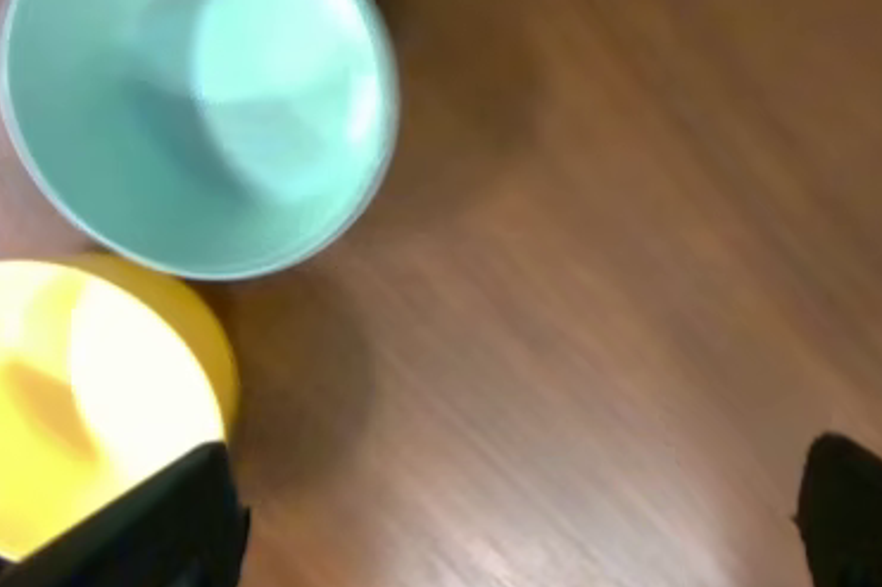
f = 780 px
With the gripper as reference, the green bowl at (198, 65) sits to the left.
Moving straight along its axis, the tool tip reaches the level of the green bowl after 8.0 inches.
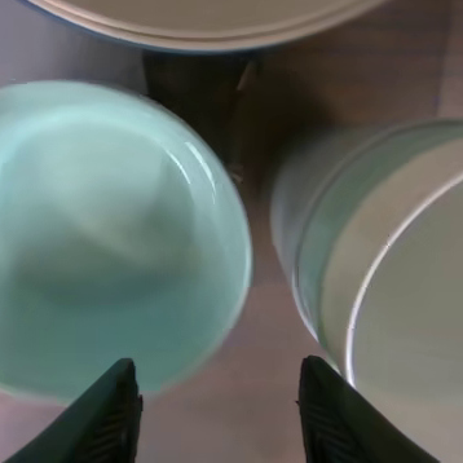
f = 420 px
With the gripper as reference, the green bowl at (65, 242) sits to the left.
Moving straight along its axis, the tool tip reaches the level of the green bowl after 3.9 inches.
